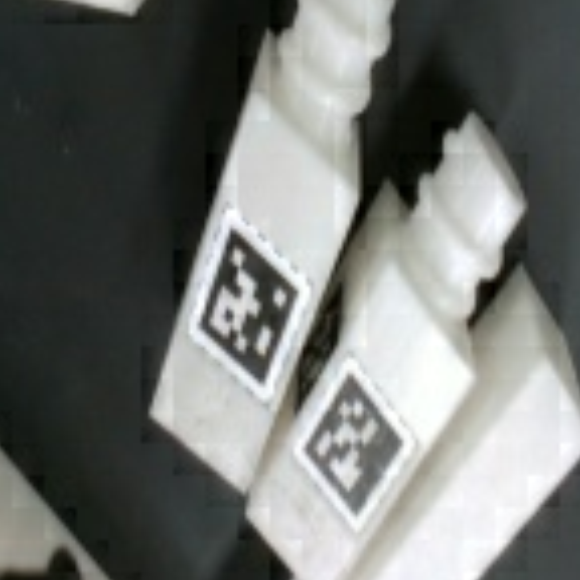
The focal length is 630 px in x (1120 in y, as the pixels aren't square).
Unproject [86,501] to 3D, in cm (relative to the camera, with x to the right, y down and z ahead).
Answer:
(-7.1, 4.2, 22.6)

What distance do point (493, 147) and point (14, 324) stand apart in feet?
0.50

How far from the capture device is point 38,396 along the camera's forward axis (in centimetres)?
21.6

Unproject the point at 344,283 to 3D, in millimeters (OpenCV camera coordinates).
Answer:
(16, -1, 181)

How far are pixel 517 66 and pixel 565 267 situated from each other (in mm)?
39

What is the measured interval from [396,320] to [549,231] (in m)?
0.05

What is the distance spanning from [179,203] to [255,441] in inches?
1.88

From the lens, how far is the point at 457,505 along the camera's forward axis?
0.18m

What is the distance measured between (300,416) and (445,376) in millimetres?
40

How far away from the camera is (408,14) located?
171 millimetres

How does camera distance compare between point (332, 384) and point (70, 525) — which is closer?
point (332, 384)

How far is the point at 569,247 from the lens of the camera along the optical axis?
184 millimetres

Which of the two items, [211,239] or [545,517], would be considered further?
[545,517]

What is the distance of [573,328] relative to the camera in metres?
0.19

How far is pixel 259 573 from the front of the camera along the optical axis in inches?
8.93

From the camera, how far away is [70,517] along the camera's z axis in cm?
22.8

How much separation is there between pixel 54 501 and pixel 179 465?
47 millimetres

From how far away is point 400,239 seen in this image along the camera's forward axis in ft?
0.54

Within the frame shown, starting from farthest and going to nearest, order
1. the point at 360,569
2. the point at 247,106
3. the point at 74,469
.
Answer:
the point at 74,469 → the point at 360,569 → the point at 247,106

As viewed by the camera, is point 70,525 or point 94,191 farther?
point 70,525

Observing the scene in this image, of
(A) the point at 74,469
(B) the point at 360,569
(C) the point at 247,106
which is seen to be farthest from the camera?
(A) the point at 74,469

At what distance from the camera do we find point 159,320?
204 millimetres

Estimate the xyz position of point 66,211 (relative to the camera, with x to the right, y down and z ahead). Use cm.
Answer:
(-6.8, -1.4, 19.6)
